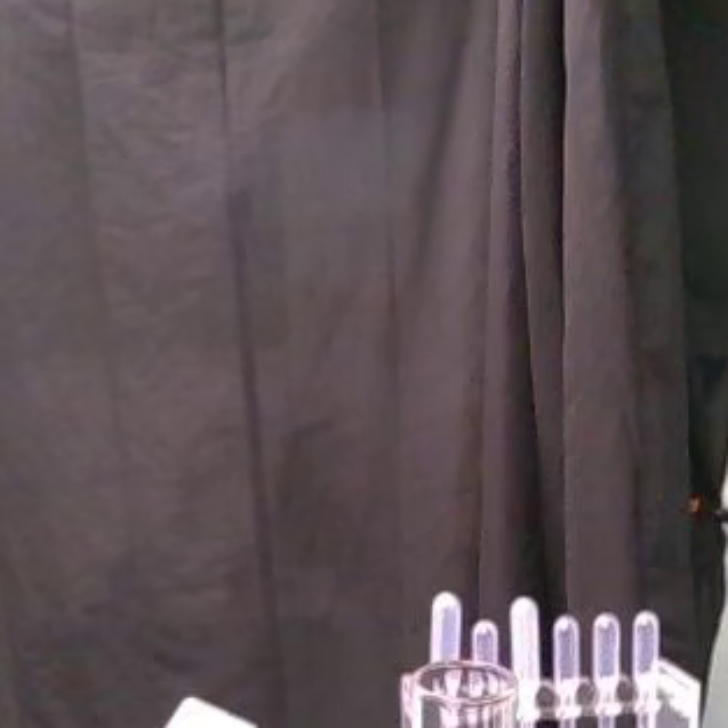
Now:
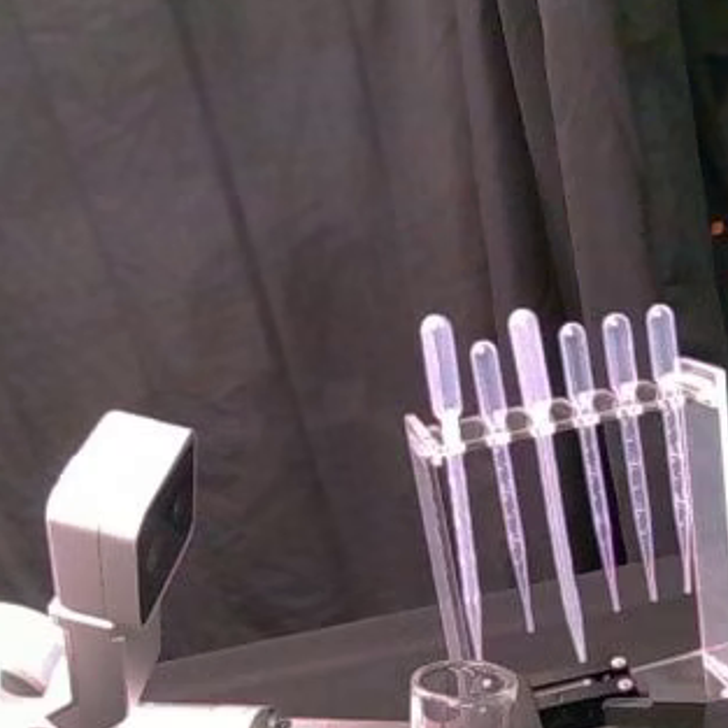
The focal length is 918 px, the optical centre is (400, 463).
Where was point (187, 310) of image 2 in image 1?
[186, 492]
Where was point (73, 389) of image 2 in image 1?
[56, 545]
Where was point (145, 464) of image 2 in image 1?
out of view
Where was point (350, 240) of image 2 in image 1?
[353, 456]
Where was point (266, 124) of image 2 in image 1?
[296, 340]
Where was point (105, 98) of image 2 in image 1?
[154, 290]
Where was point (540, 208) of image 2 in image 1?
[537, 466]
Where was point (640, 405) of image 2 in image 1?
[619, 705]
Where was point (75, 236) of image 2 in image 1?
[96, 405]
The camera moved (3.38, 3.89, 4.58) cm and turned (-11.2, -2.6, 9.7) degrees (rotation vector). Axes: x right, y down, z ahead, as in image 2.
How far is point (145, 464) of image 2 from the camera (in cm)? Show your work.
Same point in image 1: out of view, so can't triangulate
Depth ≈ 22.9 cm
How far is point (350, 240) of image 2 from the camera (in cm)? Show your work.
Same point in image 1: (353, 456)
Lens distortion: small
With the camera's turn undone = (353, 456) rotated by (11.2, 2.6, -9.7) degrees = (378, 280)
Shift in y = 280 − 240 = 40 px
Pixels from centre = 280 − 463 = -183 px
Depth = (focal length × move down − pixels from centre × move ahead) / shift = (918 × 3.89 − (-183) × 4.58) / 40 = (3571.02 − (-838.14)) / 40 = 4409.16 / 40 = 110.2 cm
